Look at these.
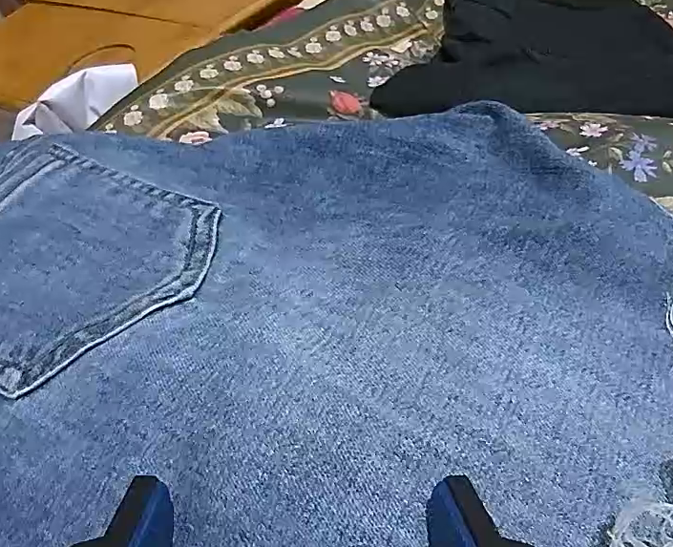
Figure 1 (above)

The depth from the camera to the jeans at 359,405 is 12.7 cm.
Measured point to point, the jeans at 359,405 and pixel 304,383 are 1.4 cm apart.
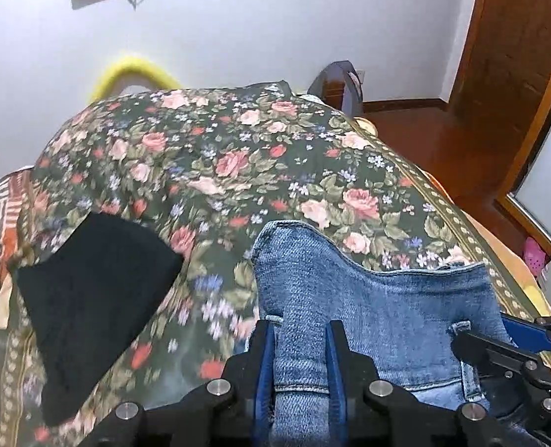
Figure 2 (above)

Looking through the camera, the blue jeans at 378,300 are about 14.7 cm away.
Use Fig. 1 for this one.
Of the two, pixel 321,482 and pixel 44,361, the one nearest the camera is pixel 321,482.
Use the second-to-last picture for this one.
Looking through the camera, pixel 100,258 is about 18.2 cm away.
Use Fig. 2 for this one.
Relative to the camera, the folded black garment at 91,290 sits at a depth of 33.8 cm.
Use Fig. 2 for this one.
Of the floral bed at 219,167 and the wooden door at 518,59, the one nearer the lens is the floral bed.
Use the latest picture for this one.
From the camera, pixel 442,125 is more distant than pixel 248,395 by 175.1 cm.
